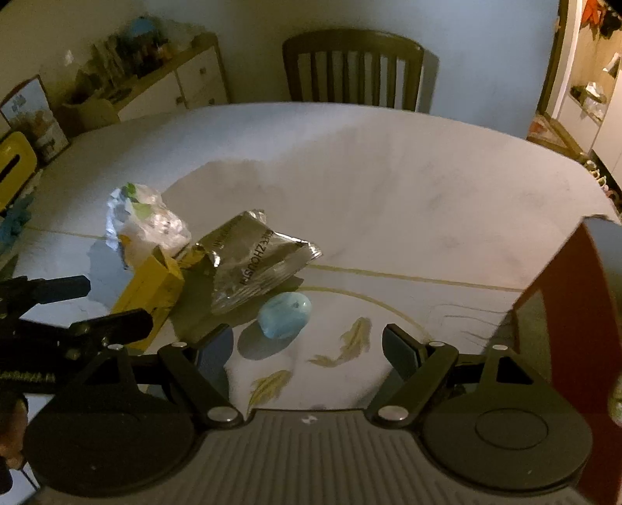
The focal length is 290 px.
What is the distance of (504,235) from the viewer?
9.21 inches

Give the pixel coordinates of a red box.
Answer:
[575, 311]

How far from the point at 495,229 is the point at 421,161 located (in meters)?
0.115

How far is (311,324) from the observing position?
0.204 meters

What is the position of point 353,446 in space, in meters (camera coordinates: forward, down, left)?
(0.047, 0.036, -0.009)

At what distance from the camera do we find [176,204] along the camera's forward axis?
29.4cm

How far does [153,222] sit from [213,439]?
0.722ft

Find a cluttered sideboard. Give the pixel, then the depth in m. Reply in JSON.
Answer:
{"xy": [163, 78], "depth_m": 0.620}

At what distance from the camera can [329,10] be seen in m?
0.685

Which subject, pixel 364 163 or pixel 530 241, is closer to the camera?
pixel 530 241

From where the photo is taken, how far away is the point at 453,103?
0.875 m

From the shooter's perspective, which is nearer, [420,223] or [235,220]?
[235,220]

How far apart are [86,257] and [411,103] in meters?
0.954

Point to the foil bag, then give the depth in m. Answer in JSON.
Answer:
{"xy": [253, 264], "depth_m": 0.196}

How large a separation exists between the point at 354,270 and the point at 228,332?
5.27 inches

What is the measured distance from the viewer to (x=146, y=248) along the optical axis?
8.31 inches

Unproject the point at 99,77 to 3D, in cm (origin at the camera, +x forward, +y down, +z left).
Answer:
(58.4, -56.3, 64.6)

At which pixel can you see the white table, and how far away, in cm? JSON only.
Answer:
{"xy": [389, 187], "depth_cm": 28.0}

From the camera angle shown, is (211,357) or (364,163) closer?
(211,357)

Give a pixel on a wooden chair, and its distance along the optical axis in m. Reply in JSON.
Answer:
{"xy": [354, 66], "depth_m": 0.792}

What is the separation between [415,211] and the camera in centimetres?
25.8

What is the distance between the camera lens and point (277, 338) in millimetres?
189
